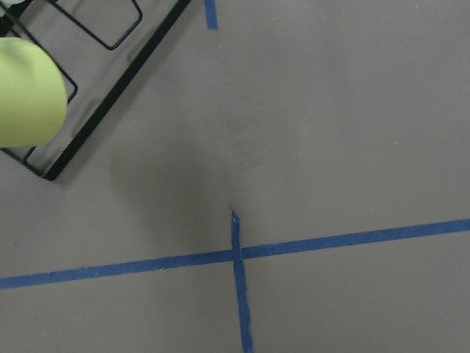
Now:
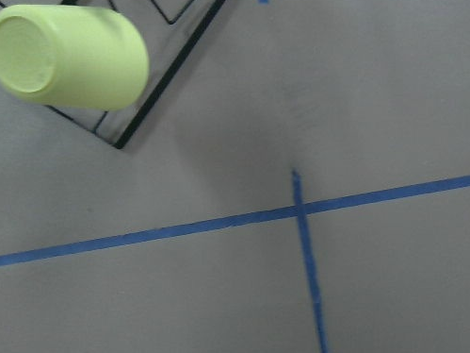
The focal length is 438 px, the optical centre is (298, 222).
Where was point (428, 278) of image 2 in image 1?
[369, 335]
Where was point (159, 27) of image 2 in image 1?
[100, 52]
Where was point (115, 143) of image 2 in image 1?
[46, 174]
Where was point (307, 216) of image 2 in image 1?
[244, 261]
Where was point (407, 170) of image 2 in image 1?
[353, 216]
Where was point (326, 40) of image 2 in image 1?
[275, 73]
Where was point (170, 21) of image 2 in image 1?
[111, 47]
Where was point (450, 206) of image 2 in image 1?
[397, 257]
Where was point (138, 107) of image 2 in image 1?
[73, 135]
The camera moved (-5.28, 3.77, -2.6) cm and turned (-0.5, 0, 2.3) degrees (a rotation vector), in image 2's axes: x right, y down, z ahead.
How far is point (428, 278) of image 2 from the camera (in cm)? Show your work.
Same point in image 1: (369, 335)
Lens distortion: small
Without the rotation = (369, 335) rotated by (0.5, 0, -2.3) degrees = (373, 328)
Shift in x = 373 - 428 = -55 px
Pixels from centre = 373 - 298 = 75 px
Depth = (focal length * move right - pixels from centre * move ahead) / shift = (438 * (-5.28) - 75 * (-2.6)) / (-55) = (-2312.64 - (-195)) / (-55) = -2117.64 / (-55) = 38.5 cm
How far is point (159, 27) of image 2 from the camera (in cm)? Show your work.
Same point in image 1: (100, 52)
Lens distortion: small
Without the rotation = (100, 52) rotated by (0.5, 0, -2.3) degrees = (93, 56)
Shift in x = 93 - 159 = -66 px
Pixels from centre = 93 - 298 = -205 px
Depth = (focal length * move right - pixels from centre * move ahead) / shift = (438 * (-5.28) - (-205) * (-2.6)) / (-66) = (-2312.64 - 533) / (-66) = -2845.64 / (-66) = 43.1 cm
